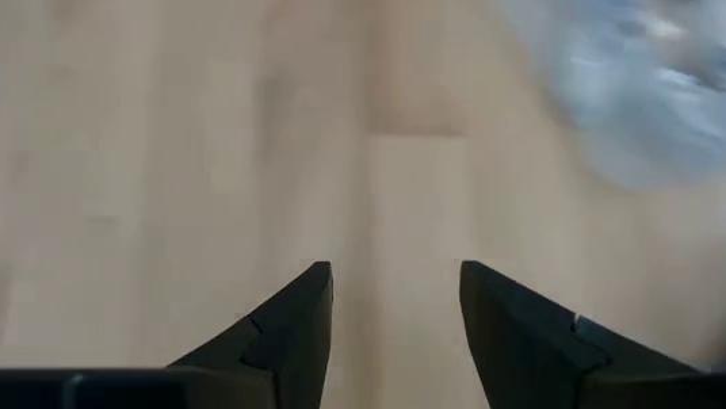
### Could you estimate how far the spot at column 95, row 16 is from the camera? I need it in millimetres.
Approx. 202mm.

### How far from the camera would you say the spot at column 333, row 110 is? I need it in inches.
Approx. 8.1in.

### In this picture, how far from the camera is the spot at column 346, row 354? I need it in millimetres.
Approx. 179mm.

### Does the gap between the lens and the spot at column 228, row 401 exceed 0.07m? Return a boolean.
False

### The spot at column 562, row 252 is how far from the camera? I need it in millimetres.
Approx. 201mm.

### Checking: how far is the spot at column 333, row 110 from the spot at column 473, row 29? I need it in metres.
Approx. 0.087m.

